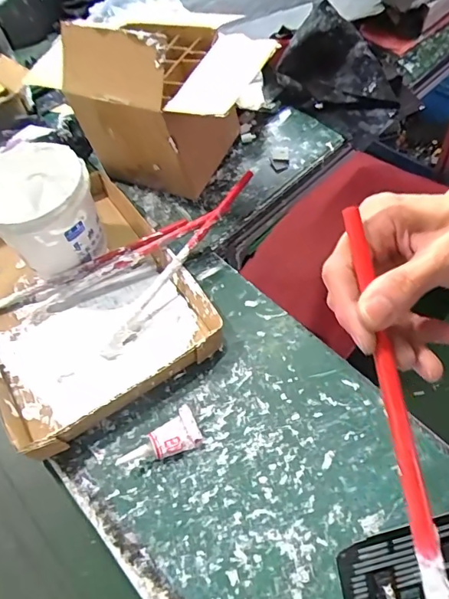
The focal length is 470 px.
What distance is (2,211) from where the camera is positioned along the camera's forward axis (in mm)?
541

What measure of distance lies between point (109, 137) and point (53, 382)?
29.5 cm

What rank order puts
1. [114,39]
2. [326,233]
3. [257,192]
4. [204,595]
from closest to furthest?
1. [204,595]
2. [114,39]
3. [257,192]
4. [326,233]

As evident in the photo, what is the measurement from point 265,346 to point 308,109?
0.37 meters

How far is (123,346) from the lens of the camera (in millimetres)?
507

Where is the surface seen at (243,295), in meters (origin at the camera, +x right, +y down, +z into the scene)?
(0.021, -0.005, 0.533)

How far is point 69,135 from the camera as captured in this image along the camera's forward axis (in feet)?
2.01

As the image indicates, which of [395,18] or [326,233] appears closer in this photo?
[395,18]

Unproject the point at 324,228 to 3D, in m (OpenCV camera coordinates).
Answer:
(0.252, -0.179, 1.175)

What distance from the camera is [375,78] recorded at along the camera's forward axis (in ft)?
2.08

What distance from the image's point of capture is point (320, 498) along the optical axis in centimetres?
42.0

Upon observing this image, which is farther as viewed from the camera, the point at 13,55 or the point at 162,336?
the point at 13,55

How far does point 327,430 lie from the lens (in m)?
0.45

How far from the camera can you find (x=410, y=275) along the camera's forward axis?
9.14 inches

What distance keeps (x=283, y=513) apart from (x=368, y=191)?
0.95 metres

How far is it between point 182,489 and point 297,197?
0.40 m

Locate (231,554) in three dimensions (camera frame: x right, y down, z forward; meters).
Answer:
(0.006, 0.220, 0.402)

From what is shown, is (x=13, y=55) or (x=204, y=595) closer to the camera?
(x=204, y=595)

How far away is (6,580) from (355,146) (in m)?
0.64

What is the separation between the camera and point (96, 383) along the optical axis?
0.49 m

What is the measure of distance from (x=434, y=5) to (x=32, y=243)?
680mm

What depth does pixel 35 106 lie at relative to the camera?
2.218 feet

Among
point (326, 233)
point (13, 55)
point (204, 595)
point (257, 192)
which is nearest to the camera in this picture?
point (204, 595)
